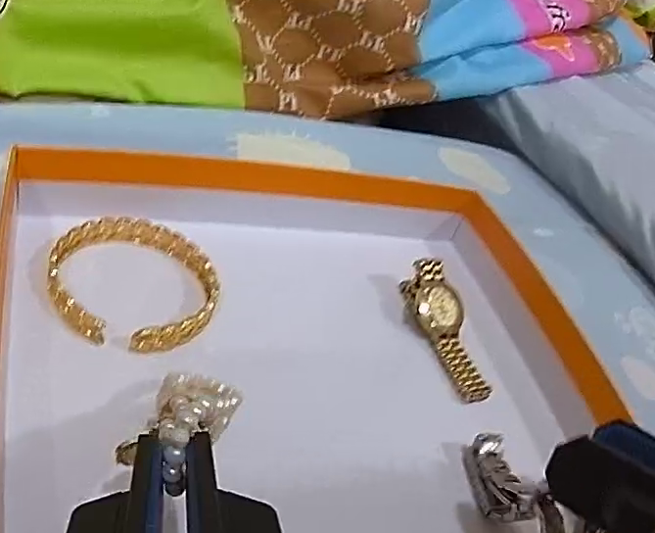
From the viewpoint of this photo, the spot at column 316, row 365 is 8.0 in away.
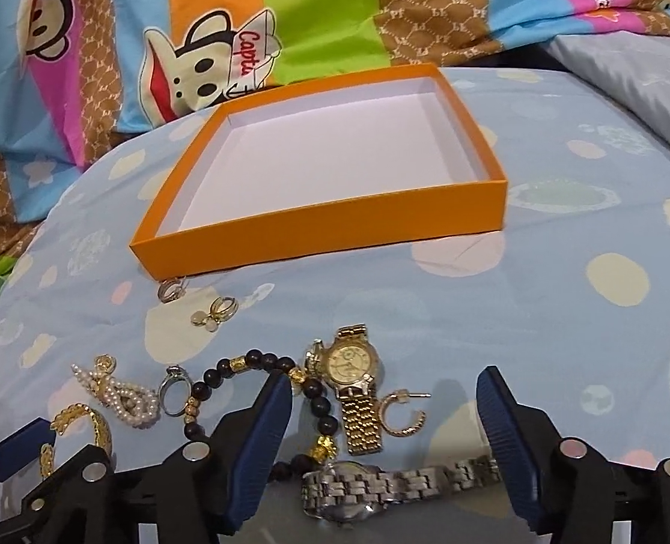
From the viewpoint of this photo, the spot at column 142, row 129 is 18.4 in away.
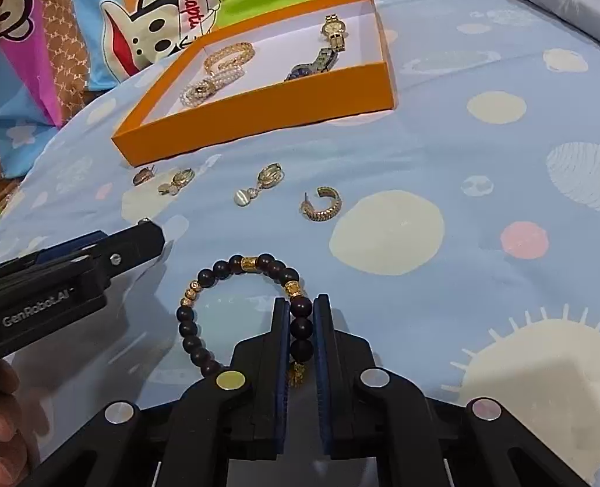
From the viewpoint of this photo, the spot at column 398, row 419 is 2.6 in away.
